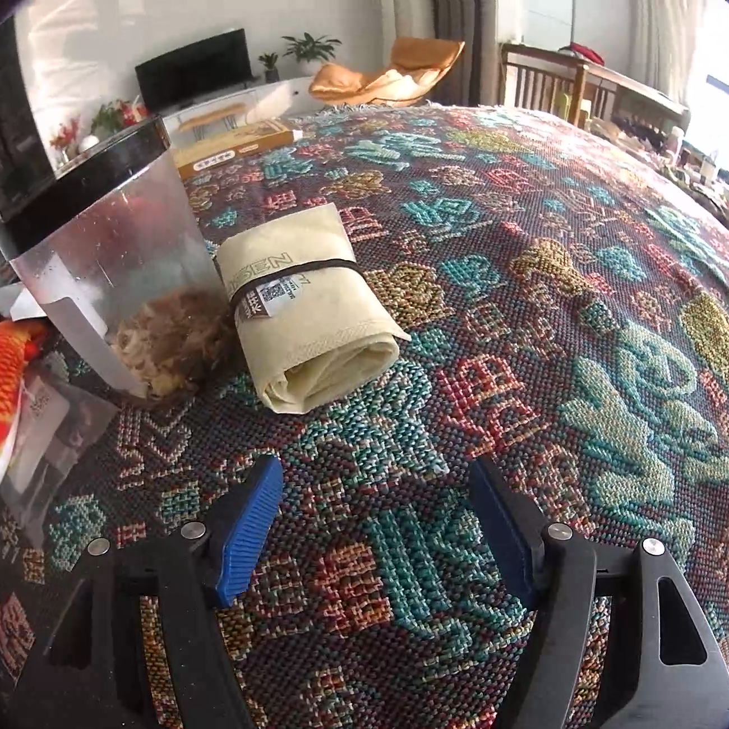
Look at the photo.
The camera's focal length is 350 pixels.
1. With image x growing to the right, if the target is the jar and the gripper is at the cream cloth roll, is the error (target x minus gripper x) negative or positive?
negative
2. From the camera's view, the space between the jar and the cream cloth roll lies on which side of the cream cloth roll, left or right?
left
